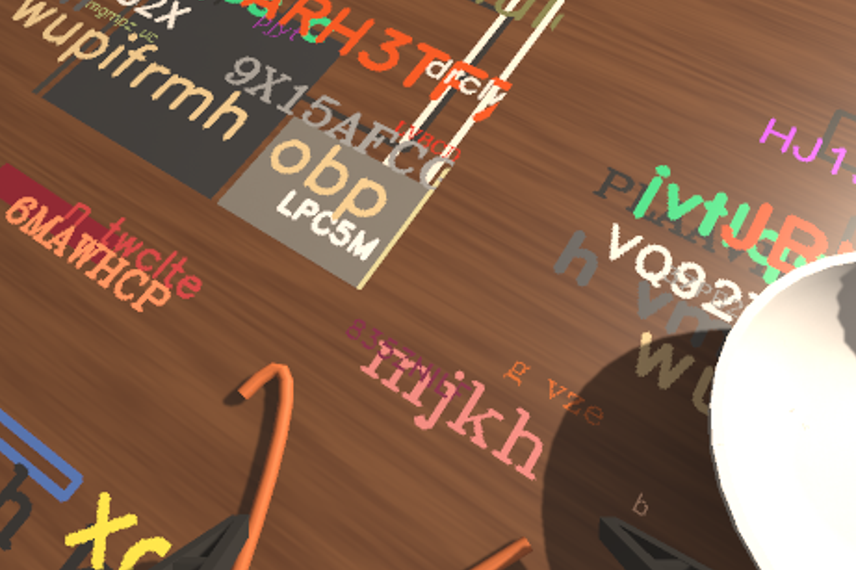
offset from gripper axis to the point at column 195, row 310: Left by 3 inches, up by 2 inches
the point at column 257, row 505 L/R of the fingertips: Left
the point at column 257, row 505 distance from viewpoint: 6 inches
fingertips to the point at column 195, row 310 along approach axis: 2 inches
